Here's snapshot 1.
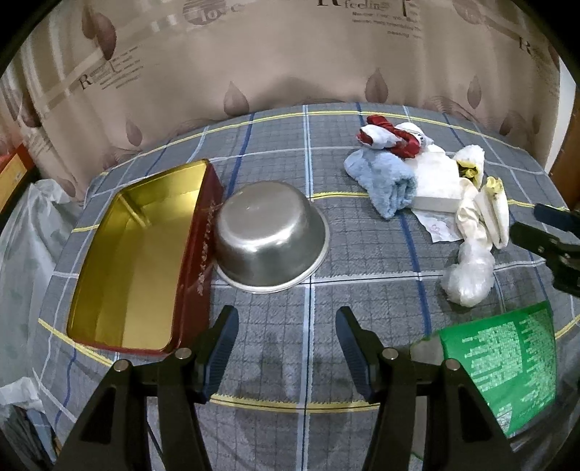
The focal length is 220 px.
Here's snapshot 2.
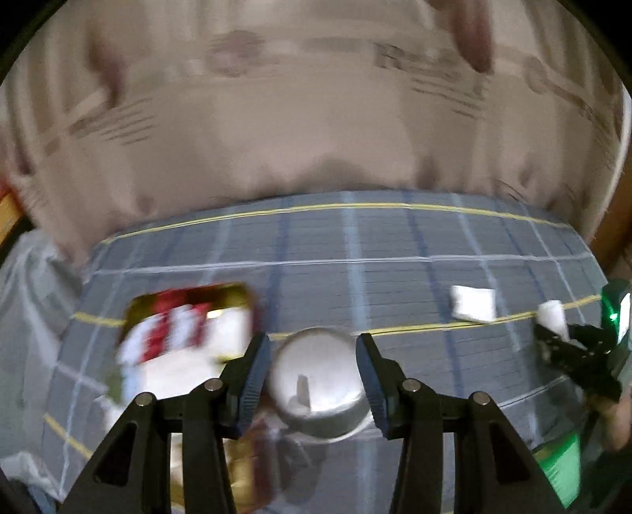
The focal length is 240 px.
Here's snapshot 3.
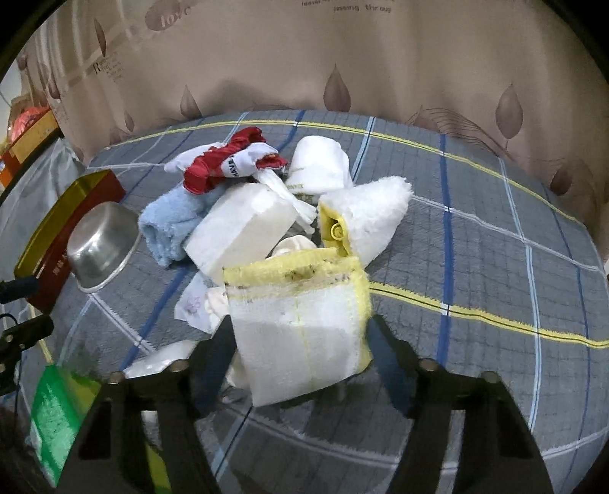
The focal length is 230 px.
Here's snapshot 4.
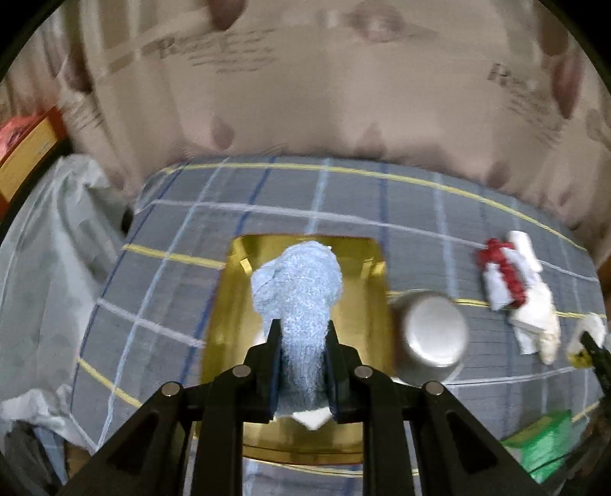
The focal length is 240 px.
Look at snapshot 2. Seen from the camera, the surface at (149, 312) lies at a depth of 270 mm.
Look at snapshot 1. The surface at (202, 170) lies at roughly 269 mm from the camera.
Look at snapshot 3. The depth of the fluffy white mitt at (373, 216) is 134 mm.
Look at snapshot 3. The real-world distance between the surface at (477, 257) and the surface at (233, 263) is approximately 195 mm.
